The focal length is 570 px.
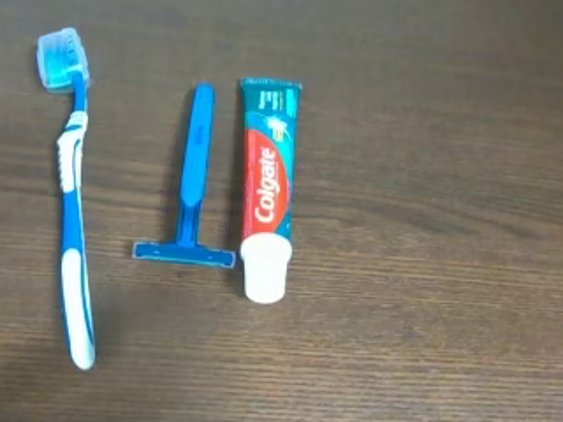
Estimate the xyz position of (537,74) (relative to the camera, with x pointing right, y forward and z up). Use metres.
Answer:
(0.179, 0.400, 0.096)

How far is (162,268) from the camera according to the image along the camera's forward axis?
0.819ft

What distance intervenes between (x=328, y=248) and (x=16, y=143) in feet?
0.526

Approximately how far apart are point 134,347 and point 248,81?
0.169 m

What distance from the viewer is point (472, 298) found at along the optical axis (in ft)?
0.891

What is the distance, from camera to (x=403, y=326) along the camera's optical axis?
0.255 m

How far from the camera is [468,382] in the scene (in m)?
0.244

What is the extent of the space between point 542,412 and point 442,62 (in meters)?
0.234

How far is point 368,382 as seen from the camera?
0.235 meters

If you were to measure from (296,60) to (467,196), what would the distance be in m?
0.134

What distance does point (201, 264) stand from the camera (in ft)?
0.834

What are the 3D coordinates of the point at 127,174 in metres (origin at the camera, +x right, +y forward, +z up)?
(-0.075, 0.276, 0.018)

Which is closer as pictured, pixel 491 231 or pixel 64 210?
pixel 64 210

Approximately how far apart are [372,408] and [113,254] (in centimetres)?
12.6

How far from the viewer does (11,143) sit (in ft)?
0.902

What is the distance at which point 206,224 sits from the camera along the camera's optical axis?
0.268m

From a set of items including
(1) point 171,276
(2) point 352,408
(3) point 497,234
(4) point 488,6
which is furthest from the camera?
(4) point 488,6

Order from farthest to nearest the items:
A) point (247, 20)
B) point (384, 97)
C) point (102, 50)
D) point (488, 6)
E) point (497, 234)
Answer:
point (488, 6), point (247, 20), point (384, 97), point (102, 50), point (497, 234)

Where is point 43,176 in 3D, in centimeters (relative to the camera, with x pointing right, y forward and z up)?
(-11.3, 26.6, 1.6)

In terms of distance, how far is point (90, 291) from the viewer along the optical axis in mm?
236

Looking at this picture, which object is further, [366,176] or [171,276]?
[366,176]

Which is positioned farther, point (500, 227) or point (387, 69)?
point (387, 69)

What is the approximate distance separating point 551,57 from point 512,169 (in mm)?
138
